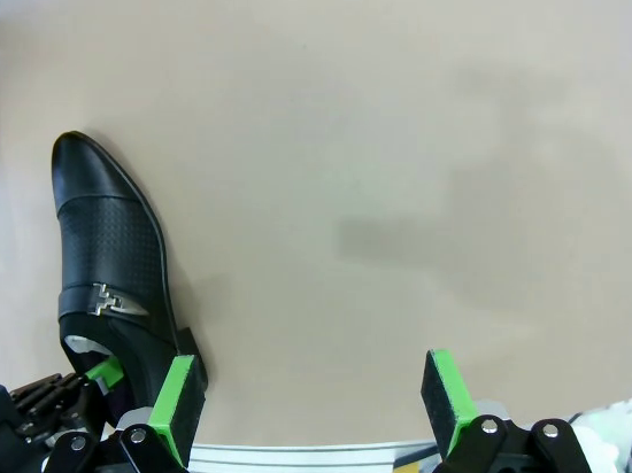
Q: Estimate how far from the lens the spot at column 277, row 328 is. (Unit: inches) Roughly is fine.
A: 13 in
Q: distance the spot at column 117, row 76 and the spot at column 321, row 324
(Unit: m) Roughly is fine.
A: 0.28 m
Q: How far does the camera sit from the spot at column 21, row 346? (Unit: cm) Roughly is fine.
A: 45 cm
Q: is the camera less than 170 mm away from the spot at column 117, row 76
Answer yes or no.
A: no
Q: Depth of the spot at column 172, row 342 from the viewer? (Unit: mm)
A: 325 mm
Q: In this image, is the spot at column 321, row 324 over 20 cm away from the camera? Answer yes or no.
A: yes
